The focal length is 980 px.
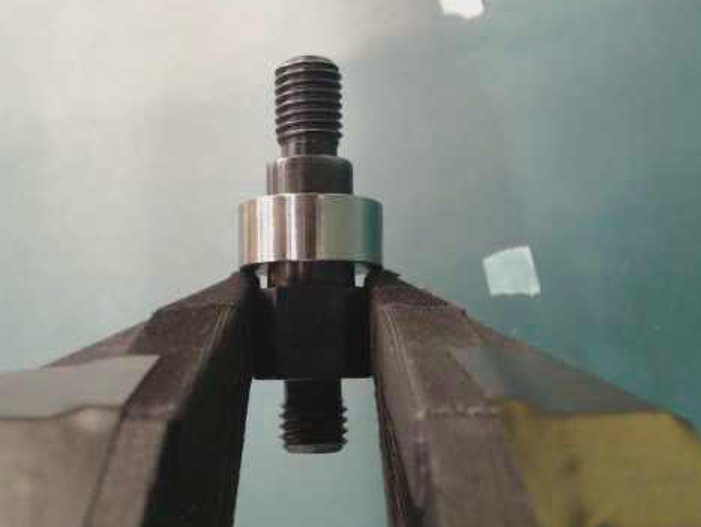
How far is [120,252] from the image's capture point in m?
0.24

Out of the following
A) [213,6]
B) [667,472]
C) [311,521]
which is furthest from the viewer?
[213,6]

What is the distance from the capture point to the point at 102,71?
272 mm

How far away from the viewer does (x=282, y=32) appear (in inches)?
10.47

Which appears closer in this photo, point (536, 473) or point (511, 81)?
point (536, 473)

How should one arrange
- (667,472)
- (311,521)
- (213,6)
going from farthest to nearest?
(213,6) → (311,521) → (667,472)

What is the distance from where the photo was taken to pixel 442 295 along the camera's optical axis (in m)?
0.22

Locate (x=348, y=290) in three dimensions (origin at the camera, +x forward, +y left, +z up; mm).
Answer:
(156, 0, -4)

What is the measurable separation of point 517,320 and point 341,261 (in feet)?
0.23

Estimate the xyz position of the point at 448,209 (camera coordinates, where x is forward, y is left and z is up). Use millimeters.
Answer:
(230, -23, 13)

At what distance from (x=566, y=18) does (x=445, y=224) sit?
6.6 cm

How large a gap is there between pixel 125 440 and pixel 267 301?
7.9cm

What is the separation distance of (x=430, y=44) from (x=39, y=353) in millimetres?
125

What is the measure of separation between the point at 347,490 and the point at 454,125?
0.09 metres

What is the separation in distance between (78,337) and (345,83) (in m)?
0.09

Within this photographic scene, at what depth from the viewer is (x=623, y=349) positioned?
20.6 cm

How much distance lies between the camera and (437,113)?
24.4cm

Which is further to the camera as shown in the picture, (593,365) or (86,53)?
(86,53)

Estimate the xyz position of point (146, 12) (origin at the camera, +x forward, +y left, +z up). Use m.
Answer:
(0.280, 0.059, 0.072)

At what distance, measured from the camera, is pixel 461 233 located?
0.23m

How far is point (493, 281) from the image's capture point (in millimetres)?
219

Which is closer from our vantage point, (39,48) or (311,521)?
(311,521)

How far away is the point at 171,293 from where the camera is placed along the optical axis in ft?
0.77
